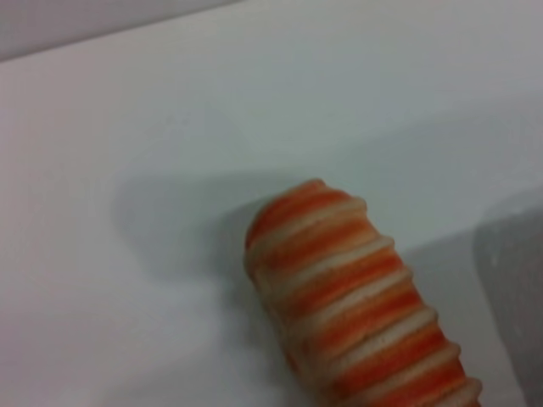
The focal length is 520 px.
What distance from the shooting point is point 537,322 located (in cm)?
24.0

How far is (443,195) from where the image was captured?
26.4 cm

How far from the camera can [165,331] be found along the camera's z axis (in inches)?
9.10

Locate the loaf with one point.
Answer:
(356,305)

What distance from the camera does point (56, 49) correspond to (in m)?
0.286

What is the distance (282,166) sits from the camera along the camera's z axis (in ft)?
0.873

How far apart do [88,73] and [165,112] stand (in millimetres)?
48

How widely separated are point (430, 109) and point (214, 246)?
140 mm

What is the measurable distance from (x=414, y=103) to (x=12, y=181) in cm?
21.2

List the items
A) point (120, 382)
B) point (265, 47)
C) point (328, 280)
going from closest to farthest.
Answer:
point (328, 280) → point (120, 382) → point (265, 47)

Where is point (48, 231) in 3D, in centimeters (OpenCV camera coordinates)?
(-10.3, 1.2, 24.6)

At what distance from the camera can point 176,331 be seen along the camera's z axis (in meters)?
0.231

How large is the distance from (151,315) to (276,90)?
13.6 centimetres

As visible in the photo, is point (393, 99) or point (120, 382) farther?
point (393, 99)

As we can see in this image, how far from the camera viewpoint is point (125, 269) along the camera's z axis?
241 mm

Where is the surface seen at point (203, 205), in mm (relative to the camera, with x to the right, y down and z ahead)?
(-31, 0, 256)

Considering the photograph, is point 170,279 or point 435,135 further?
point 435,135

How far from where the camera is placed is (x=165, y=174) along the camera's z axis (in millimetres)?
261
